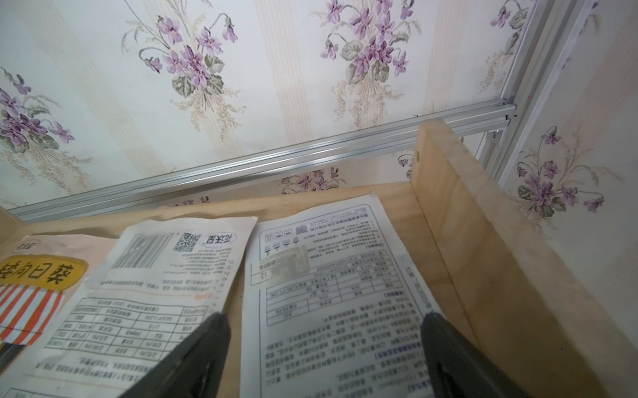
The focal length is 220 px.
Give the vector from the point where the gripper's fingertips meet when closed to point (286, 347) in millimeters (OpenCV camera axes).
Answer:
(-18, 19, 15)

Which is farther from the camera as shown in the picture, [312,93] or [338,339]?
[312,93]

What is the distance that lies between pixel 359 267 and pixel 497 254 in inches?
2.73

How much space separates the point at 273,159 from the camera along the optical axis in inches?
13.65

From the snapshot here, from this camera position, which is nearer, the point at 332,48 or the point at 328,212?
the point at 328,212

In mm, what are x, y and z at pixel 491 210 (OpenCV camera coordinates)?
(71, 5, 93)

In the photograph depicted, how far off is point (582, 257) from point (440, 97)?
0.295 meters

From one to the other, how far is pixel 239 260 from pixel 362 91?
0.275 meters

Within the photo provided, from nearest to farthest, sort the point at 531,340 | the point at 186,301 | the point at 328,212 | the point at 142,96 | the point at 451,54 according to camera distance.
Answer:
the point at 531,340, the point at 186,301, the point at 328,212, the point at 142,96, the point at 451,54

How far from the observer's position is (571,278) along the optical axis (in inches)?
2.79

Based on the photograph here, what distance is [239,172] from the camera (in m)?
0.348

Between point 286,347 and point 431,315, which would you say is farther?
point 286,347

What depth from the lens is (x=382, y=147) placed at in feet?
1.143

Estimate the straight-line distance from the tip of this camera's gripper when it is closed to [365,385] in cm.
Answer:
3.2

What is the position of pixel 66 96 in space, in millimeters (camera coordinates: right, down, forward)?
(-308, -114, 270)

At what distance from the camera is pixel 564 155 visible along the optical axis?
12.26 inches

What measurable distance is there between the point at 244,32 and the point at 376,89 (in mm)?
185

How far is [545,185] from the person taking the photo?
0.345 m

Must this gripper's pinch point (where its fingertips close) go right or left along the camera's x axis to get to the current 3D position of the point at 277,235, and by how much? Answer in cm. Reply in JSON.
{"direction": "left", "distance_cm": 3.2}

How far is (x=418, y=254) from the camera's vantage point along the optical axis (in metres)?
0.140

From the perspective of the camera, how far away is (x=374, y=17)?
27.2cm

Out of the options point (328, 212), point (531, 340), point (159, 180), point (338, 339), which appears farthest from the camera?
point (159, 180)

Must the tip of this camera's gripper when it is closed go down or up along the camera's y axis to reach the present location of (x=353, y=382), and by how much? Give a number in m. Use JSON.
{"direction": "down", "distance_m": 0.026}

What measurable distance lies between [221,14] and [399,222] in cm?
28.1

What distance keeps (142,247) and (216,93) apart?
0.205m

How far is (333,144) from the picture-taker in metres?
0.346

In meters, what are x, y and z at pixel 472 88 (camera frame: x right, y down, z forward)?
(0.229, -0.155, 0.338)
